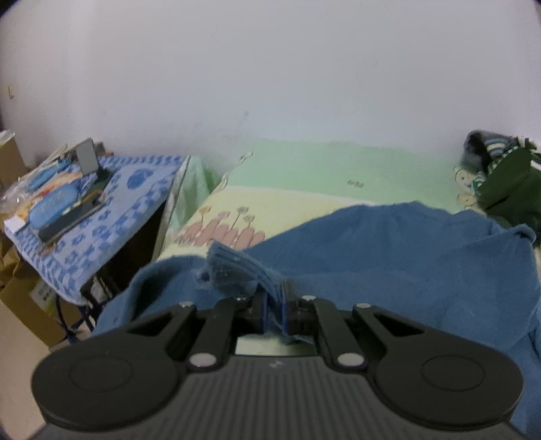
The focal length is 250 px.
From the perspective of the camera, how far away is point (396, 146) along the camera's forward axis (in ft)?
1.739

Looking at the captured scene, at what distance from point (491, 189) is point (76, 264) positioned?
730 millimetres

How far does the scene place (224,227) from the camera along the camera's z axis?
34.6 centimetres

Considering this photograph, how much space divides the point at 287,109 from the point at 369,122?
19.1 cm

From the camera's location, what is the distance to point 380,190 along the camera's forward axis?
416 millimetres

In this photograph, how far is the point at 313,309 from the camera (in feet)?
0.318

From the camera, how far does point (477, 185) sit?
0.404 m

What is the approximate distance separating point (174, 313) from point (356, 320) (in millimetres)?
68

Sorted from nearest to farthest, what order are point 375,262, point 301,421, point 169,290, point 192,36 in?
point 301,421 < point 169,290 < point 375,262 < point 192,36

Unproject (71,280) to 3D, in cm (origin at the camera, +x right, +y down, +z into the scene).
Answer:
(-31.7, 8.5, 28.0)

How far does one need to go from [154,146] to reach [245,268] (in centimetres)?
71.0

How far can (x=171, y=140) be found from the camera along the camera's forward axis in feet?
2.158

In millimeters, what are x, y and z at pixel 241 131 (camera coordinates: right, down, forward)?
(-94, -234, 602)

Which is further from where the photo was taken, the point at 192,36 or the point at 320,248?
the point at 192,36

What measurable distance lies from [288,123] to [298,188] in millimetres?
226

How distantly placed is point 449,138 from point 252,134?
49.4 cm

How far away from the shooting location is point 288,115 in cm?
55.3

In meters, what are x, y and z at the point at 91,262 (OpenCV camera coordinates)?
(-0.294, 0.059, 0.310)

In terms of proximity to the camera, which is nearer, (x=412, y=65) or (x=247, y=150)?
(x=412, y=65)

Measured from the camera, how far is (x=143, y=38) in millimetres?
466

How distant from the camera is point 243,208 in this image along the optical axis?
14.93 inches

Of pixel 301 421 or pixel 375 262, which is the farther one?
pixel 375 262

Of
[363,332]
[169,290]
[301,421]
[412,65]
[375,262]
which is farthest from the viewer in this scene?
[412,65]
